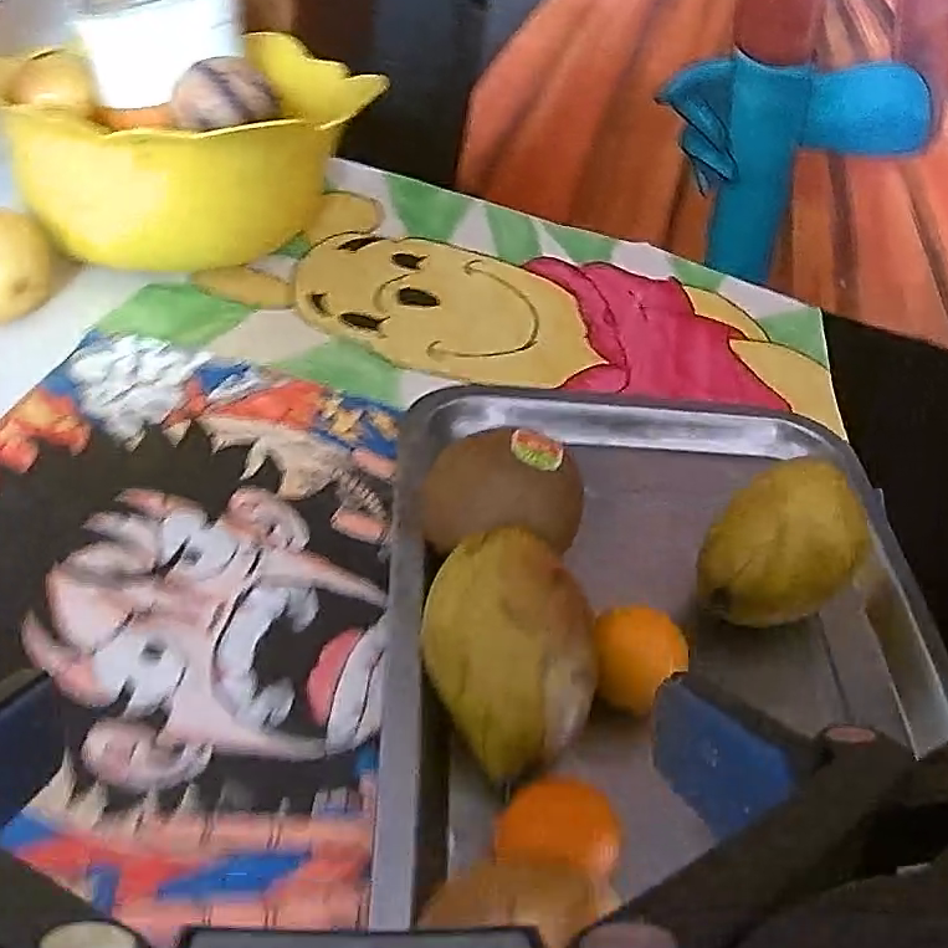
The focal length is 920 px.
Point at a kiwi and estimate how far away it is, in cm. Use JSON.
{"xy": [498, 476], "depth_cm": 30.0}
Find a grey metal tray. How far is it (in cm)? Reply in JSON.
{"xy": [664, 471], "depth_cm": 38.0}
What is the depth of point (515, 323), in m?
0.490
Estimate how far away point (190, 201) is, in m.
0.420
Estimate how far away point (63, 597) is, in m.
0.292
